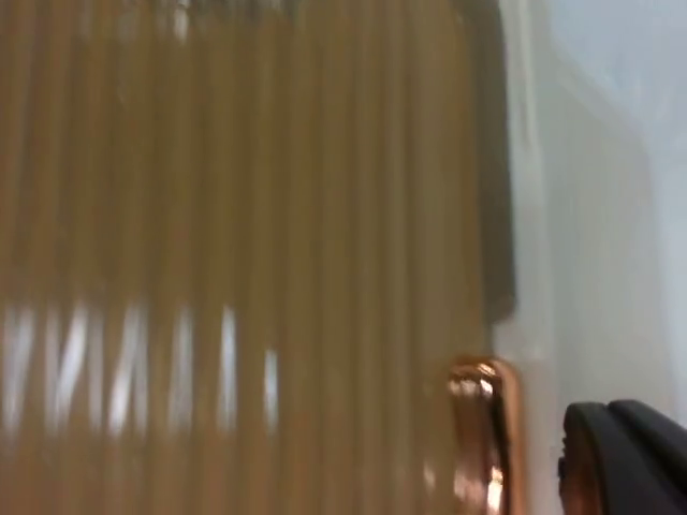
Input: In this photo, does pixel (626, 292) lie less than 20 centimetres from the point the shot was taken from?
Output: no
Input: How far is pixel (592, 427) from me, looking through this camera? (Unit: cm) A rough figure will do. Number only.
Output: 11
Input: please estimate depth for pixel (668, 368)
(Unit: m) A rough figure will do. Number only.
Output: 0.25
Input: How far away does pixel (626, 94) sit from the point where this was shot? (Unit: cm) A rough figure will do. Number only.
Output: 28
